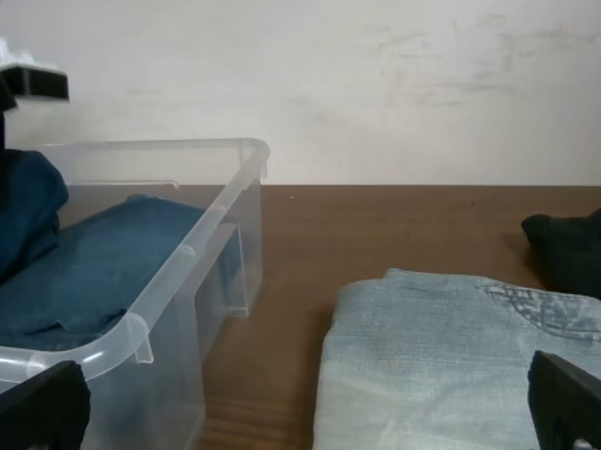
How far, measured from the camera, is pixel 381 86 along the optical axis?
0.561m

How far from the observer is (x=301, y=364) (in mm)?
333

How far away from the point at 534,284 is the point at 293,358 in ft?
0.790

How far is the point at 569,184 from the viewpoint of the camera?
0.586 metres

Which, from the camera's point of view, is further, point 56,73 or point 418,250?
point 418,250

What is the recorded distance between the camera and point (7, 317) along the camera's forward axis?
0.309 metres

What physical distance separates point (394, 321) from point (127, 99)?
20.58 inches

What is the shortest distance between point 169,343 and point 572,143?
0.562m

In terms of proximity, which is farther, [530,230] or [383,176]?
[383,176]

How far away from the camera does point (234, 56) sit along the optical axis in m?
0.570

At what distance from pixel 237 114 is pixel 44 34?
0.295 meters

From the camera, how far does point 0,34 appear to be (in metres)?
0.604

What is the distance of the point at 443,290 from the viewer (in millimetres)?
296

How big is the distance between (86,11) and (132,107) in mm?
136

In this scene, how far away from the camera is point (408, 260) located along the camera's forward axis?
0.452 metres

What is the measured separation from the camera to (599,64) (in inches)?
20.16

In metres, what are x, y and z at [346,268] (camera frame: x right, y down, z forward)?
(0.048, 0.045, 0.446)

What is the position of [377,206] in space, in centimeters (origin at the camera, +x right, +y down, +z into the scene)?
(10.1, -2.4, 56.9)

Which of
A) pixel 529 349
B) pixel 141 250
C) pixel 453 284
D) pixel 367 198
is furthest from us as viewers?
pixel 367 198

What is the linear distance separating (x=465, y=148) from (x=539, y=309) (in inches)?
13.65

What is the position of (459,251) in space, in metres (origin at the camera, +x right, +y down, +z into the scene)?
(0.170, 0.028, 0.462)

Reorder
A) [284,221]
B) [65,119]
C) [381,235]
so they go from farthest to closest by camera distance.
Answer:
[65,119], [284,221], [381,235]

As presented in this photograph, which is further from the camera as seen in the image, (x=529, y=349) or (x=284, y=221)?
(x=284, y=221)
